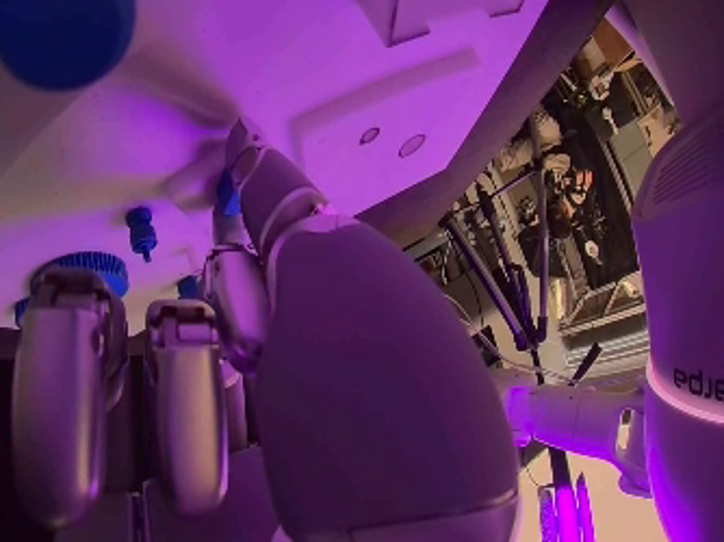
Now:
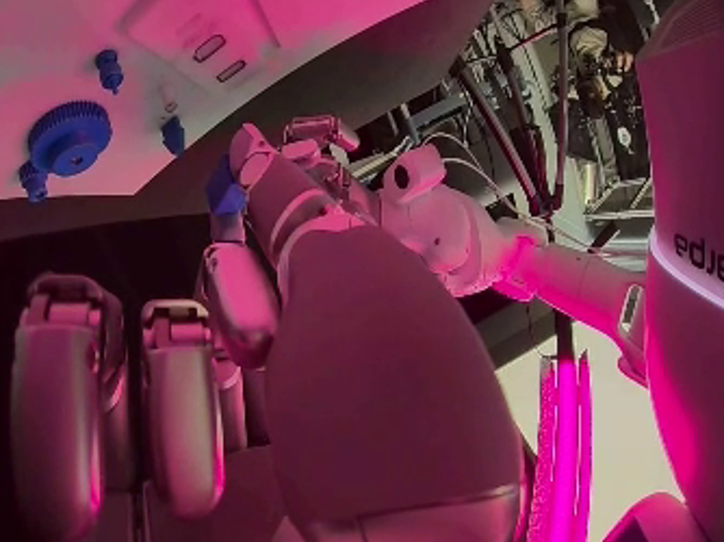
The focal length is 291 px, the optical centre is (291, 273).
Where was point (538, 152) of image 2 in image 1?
[522, 291]
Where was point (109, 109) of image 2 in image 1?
[128, 264]
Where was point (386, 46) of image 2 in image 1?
[395, 212]
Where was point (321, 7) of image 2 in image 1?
[357, 187]
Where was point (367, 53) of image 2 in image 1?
[377, 218]
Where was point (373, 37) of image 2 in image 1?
[386, 206]
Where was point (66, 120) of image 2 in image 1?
[81, 273]
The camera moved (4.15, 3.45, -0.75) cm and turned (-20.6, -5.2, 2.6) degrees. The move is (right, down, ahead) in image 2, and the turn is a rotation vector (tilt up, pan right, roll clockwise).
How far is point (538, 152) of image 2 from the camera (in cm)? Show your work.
In image 1: (522, 291)
Lens distortion: too large to triangulate
Depth by eye ≈ 52.2 cm
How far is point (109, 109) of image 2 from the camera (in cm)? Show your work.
In image 1: (128, 264)
Lens distortion: too large to triangulate
Depth by eye ≈ 17.7 cm
